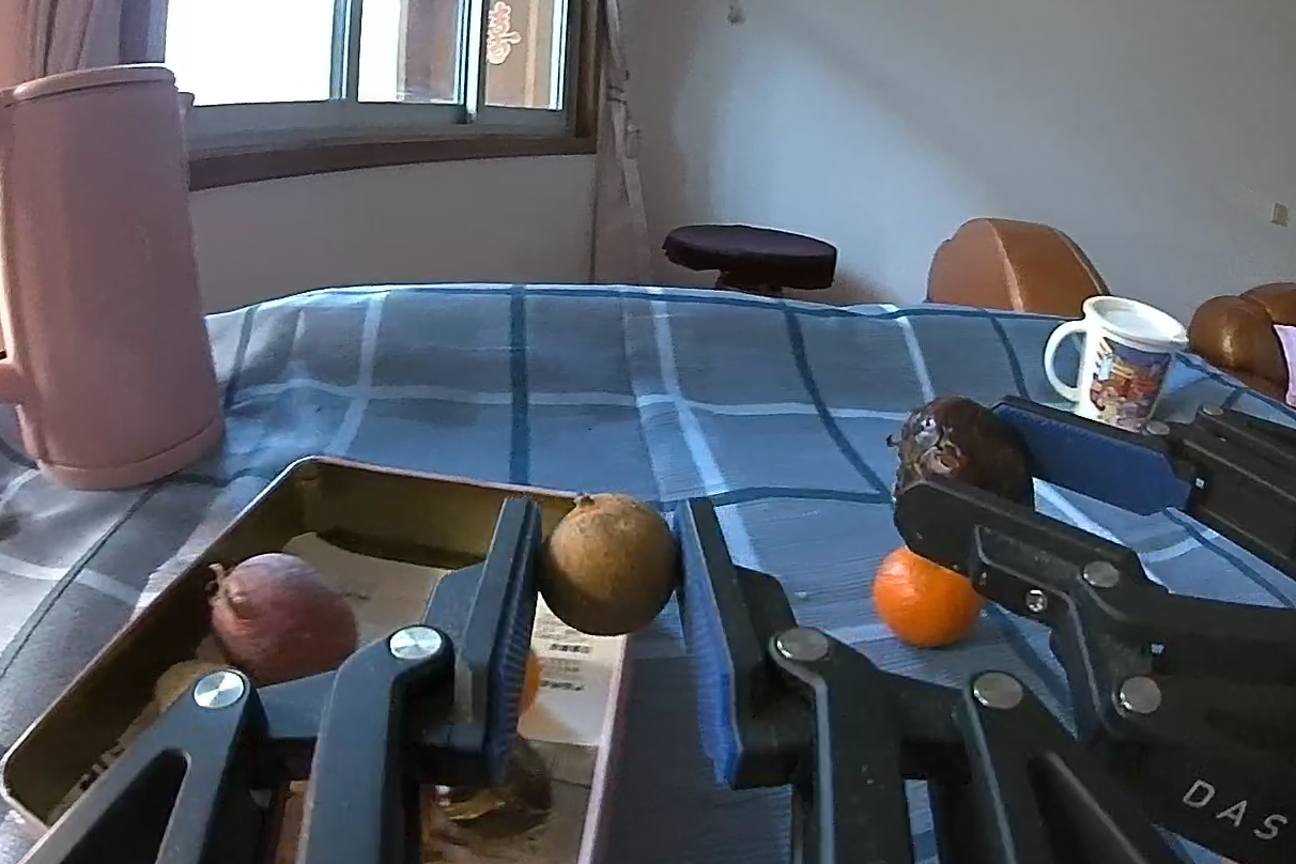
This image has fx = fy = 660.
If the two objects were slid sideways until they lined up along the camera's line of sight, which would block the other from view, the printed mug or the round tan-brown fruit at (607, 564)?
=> The round tan-brown fruit
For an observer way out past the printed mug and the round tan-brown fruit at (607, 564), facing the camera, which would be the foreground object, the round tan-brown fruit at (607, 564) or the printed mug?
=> The printed mug
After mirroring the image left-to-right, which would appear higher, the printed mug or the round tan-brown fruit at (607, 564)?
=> The printed mug
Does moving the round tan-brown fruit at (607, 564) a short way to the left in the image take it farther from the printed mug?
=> Yes
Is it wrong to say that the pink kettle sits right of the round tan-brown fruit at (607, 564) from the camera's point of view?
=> Yes
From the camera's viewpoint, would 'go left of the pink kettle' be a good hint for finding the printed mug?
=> No
